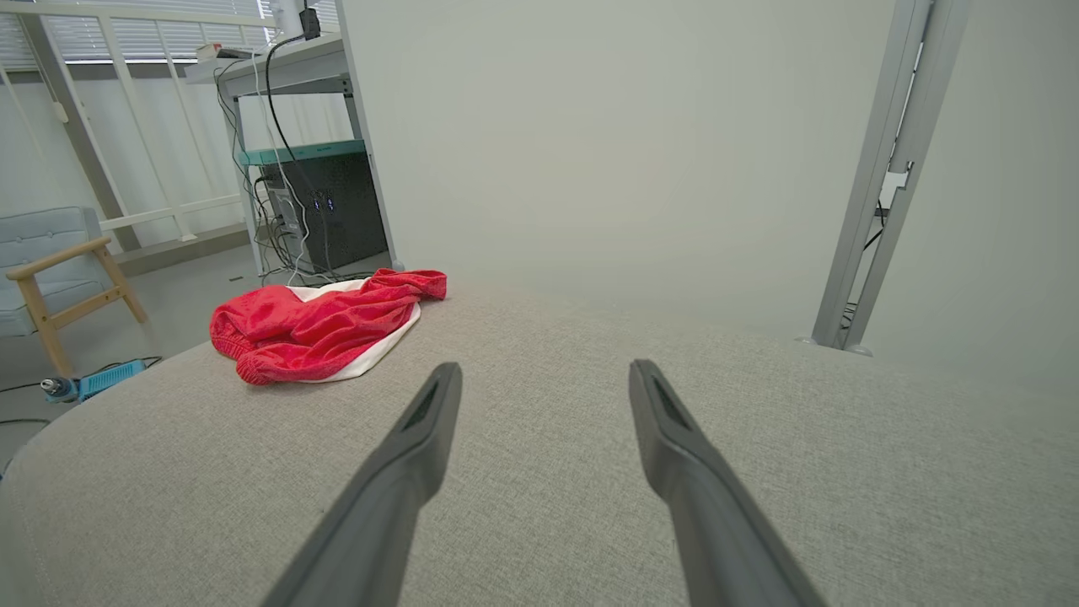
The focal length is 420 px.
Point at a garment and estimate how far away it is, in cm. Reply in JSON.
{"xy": [320, 324], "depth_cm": 37.9}
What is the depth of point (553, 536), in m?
0.22
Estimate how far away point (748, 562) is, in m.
0.06
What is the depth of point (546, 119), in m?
0.74
